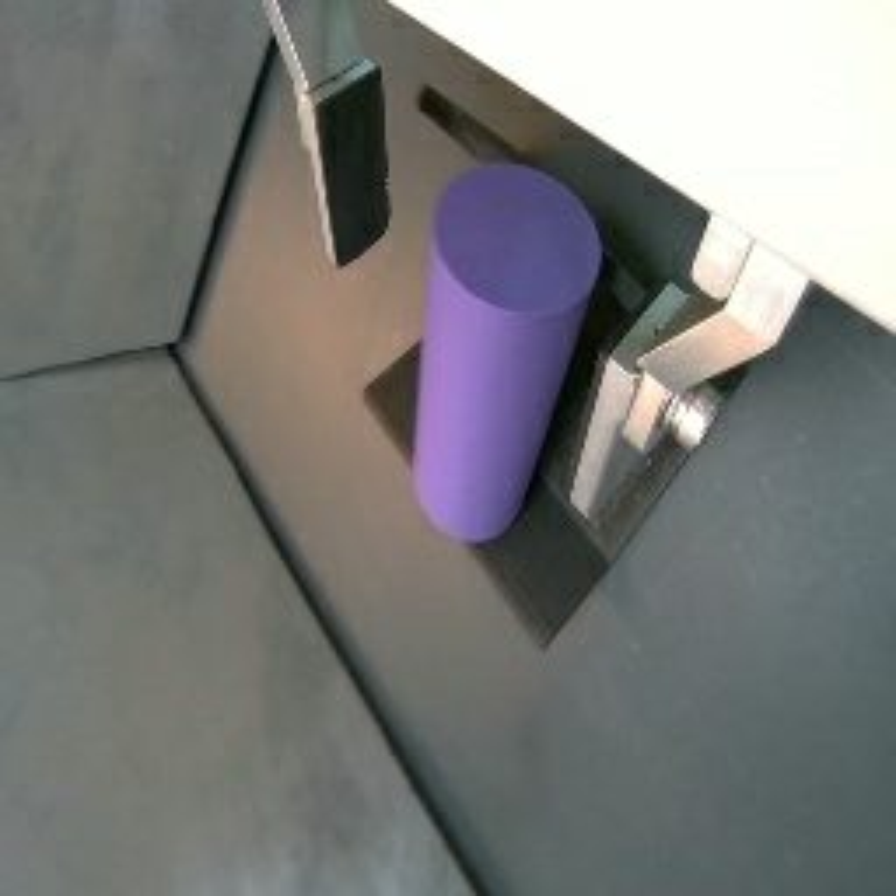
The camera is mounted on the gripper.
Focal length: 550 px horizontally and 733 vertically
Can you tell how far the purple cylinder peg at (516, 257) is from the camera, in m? 0.153 metres
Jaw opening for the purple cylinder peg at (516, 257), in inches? 1.7 inches
